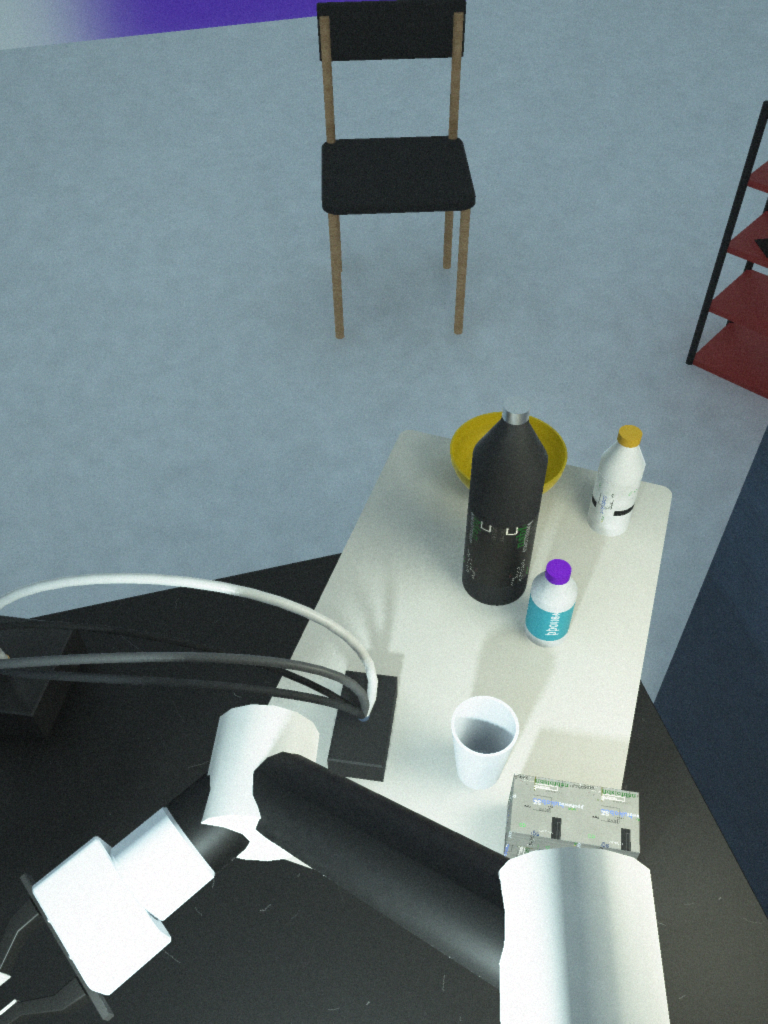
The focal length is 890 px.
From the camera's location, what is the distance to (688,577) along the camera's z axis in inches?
86.09

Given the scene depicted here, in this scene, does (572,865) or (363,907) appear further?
(363,907)

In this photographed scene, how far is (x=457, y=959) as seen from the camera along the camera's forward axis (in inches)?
21.06

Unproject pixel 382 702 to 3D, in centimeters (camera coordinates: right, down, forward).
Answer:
(-0.2, 22.3, 104.5)

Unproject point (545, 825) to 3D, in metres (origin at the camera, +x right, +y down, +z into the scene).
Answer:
(0.164, 0.318, 0.906)

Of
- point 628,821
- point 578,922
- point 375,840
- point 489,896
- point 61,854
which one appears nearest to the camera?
point 578,922

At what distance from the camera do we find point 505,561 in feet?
3.665

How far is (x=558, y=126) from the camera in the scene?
151.94 inches

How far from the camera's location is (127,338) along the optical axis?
2.866m

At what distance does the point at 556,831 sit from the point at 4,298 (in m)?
2.781

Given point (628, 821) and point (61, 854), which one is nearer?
point (628, 821)

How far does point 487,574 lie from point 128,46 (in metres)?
4.404

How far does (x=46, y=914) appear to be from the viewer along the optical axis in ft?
2.251

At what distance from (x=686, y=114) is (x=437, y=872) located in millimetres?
4115

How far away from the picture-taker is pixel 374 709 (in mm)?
1039

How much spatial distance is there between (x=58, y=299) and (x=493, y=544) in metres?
2.407

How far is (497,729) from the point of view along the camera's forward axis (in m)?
1.002
